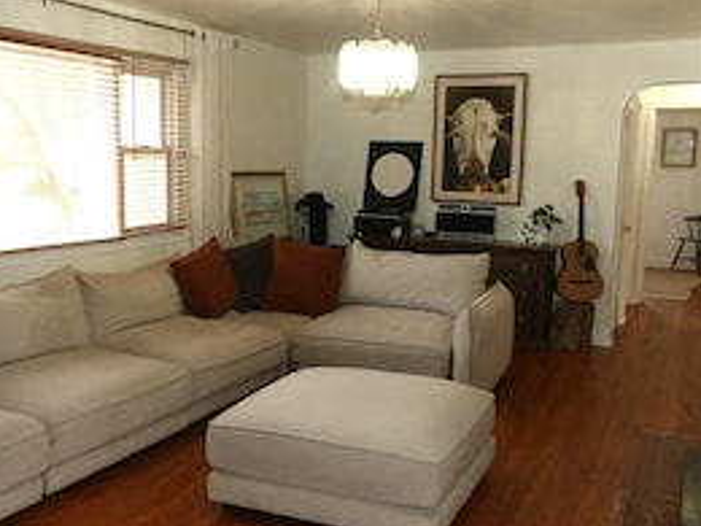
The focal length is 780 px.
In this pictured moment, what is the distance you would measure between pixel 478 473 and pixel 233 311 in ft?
6.92

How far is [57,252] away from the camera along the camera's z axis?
4.24m

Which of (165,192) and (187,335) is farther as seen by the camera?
(165,192)

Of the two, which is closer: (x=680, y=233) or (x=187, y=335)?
(x=187, y=335)

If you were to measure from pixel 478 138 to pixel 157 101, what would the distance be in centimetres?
254

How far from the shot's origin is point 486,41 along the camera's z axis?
5.75 metres

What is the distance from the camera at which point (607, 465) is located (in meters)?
3.68

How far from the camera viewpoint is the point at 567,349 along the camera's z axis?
19.1 ft

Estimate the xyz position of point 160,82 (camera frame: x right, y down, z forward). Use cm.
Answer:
(-123, -116, 496)

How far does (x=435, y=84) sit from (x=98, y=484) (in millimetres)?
4159

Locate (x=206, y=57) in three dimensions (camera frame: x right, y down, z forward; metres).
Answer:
(-0.96, -1.36, 5.12)

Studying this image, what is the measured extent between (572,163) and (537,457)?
2.83 m

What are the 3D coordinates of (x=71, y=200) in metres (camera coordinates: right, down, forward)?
(-1.60, -0.35, 4.39)

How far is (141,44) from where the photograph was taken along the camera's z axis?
15.4 ft

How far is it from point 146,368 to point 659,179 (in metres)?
8.21

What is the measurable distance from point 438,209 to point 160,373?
3352 mm

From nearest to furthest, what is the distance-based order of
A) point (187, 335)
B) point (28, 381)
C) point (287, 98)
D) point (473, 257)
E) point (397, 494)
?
1. point (397, 494)
2. point (28, 381)
3. point (187, 335)
4. point (473, 257)
5. point (287, 98)

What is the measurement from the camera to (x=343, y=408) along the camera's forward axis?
3003mm

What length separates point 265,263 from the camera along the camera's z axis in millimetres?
5072

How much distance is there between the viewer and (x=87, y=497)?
3.16 metres

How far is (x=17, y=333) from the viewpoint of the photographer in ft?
11.5

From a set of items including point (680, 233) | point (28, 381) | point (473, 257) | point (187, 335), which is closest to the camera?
point (28, 381)
